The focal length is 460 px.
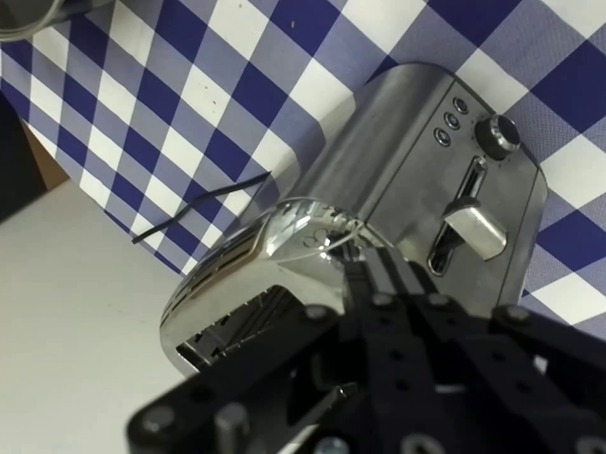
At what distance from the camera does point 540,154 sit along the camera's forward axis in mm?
333

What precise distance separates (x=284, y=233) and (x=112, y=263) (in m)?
0.73

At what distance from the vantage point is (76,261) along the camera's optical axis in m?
0.87

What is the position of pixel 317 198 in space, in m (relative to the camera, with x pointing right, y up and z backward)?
(0.007, 0.014, -0.226)

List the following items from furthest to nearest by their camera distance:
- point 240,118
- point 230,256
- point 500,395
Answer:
point 240,118 > point 230,256 > point 500,395

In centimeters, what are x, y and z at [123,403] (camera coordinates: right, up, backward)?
(-25.9, -25.6, -66.3)

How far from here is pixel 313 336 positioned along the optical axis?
0.359ft

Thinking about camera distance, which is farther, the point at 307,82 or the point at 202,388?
the point at 307,82

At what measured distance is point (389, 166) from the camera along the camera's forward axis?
9.64 inches

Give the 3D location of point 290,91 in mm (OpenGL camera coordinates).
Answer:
(-11, 116, -396)

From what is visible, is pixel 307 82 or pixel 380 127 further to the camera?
pixel 307 82

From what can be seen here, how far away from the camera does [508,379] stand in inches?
3.66

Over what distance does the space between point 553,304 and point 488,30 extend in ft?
0.78

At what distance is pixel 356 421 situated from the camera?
0.09 m

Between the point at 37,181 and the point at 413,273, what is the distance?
1.07 metres

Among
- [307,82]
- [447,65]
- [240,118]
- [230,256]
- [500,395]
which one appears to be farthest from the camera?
[240,118]

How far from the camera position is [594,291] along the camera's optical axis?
1.238 ft

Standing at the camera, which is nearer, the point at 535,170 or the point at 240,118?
the point at 535,170

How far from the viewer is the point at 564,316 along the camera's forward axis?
1.328ft

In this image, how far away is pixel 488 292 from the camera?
24.3 centimetres

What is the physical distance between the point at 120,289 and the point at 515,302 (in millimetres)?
721

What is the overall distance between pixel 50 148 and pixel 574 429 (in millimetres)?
671

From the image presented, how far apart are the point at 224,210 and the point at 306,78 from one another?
0.661ft
